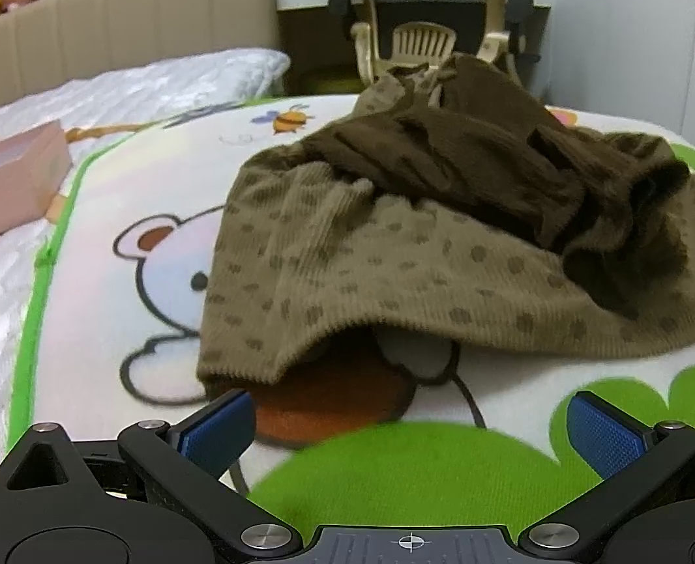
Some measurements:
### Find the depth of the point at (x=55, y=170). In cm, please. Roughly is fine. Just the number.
50

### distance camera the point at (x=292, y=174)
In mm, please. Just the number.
346

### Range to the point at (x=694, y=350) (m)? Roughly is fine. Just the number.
0.20

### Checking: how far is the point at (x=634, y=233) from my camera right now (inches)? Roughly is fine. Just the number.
8

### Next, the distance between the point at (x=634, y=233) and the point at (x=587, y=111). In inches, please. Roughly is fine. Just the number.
53

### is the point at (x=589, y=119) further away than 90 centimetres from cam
No.

